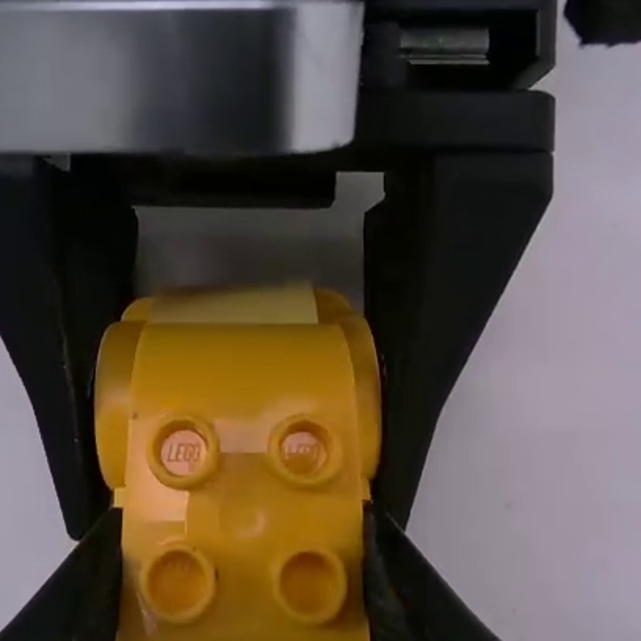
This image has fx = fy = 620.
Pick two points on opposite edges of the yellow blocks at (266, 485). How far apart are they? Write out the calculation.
Actual size ≈ 4.2 cm
Edges: (107, 485), (369, 485)
Apparent size = 369 - 107 = 262 px
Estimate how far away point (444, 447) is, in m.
0.14
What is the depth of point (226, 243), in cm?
16.4
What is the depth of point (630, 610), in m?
0.13
